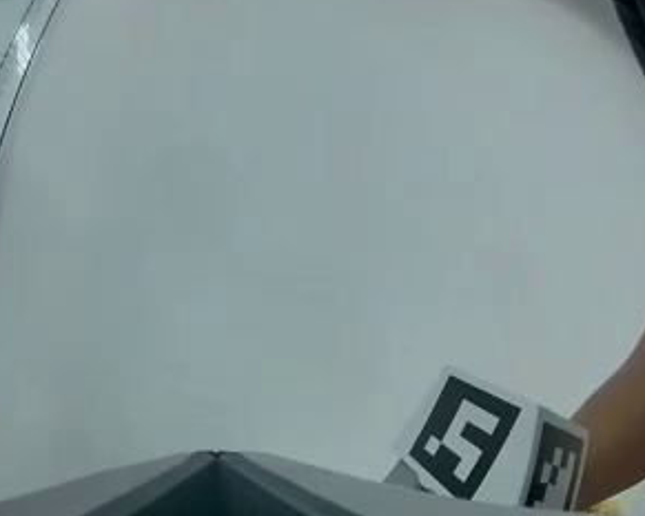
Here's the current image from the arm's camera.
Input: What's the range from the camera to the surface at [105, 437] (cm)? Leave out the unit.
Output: 44.8
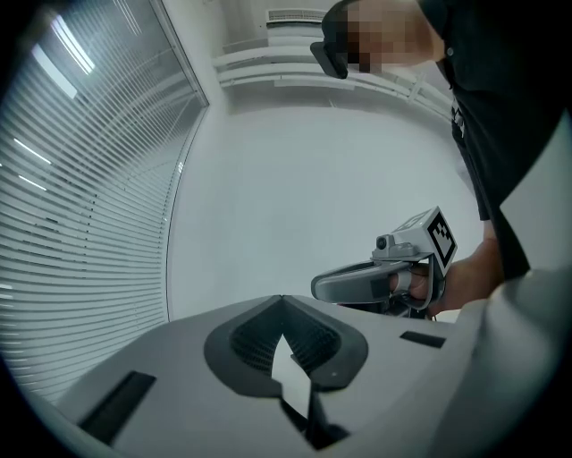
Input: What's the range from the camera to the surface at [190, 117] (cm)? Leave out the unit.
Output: 63.5
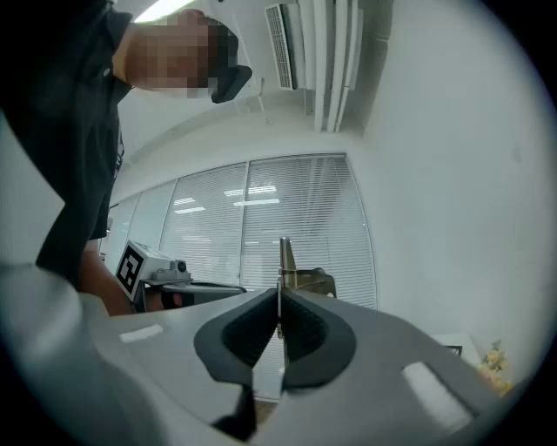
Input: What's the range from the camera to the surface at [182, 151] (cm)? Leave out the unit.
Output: 183.7
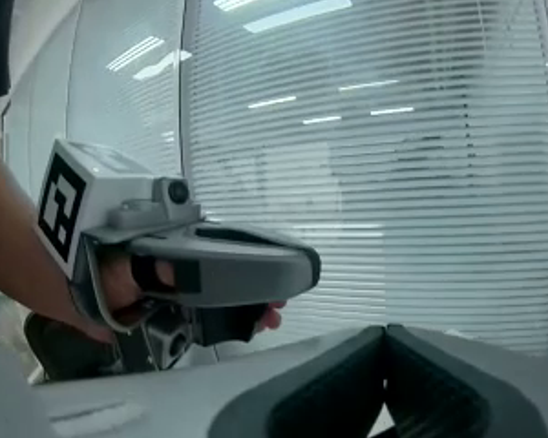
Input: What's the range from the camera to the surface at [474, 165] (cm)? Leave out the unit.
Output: 48.7
